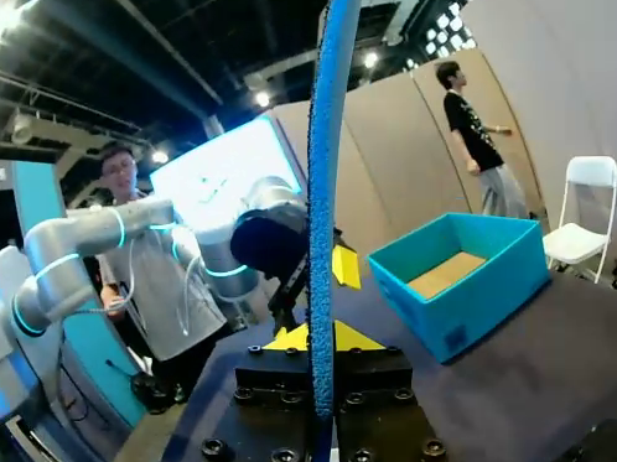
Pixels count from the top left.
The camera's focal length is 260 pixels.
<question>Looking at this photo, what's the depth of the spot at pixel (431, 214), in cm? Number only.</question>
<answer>228</answer>
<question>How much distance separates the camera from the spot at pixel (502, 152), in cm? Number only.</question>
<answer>195</answer>
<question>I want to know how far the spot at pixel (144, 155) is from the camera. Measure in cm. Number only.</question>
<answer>489</answer>
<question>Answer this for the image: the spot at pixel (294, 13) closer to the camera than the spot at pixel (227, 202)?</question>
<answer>no</answer>
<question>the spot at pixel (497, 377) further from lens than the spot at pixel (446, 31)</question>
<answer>no</answer>
